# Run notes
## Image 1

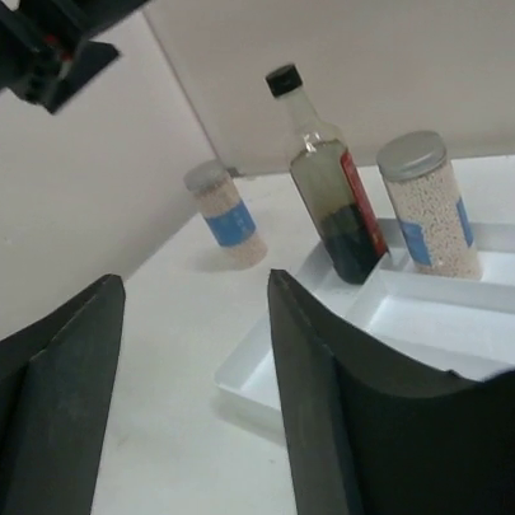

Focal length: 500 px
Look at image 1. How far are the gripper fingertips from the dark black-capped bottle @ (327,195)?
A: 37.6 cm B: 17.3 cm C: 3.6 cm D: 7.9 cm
A: 37.6 cm
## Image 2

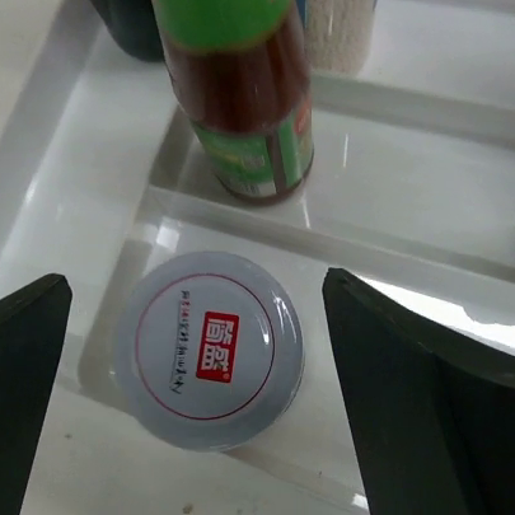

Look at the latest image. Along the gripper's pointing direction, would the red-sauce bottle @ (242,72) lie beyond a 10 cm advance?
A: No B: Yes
A: No
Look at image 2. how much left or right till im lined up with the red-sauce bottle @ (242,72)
right: 1.5 cm
